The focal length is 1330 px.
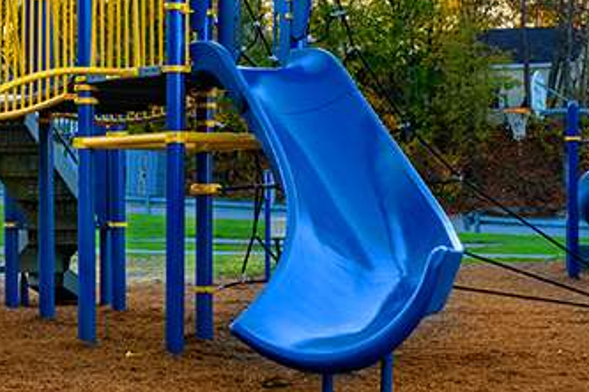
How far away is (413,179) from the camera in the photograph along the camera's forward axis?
8398 mm

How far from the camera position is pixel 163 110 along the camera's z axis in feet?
36.5

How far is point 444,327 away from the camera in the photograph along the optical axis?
12076mm

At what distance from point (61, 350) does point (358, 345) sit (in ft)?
11.6

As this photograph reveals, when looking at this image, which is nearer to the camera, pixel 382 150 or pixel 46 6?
pixel 382 150

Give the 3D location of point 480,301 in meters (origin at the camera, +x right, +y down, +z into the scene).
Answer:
(1.98, 1.13, 14.56)

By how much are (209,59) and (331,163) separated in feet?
4.27

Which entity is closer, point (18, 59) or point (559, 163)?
point (18, 59)

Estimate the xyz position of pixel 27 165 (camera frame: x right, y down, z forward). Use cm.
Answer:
(-251, -29, 1238)

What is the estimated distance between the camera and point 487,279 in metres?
17.3

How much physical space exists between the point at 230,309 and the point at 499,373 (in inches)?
160

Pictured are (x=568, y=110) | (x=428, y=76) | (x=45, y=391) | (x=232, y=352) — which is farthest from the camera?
(x=428, y=76)

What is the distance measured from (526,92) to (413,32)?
736 cm

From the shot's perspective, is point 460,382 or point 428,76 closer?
point 460,382

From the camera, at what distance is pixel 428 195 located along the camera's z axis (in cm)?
819

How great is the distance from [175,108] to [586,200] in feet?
33.0

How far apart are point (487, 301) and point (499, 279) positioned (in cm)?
269

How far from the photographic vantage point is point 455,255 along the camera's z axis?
728 cm

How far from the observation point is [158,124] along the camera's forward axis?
36220 mm

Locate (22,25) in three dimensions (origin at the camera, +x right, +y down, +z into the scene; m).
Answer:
(-2.32, -1.46, 11.24)

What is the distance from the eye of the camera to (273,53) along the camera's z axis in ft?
36.5

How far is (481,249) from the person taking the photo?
948 inches

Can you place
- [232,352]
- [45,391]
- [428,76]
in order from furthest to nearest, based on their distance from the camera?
[428,76] → [232,352] → [45,391]
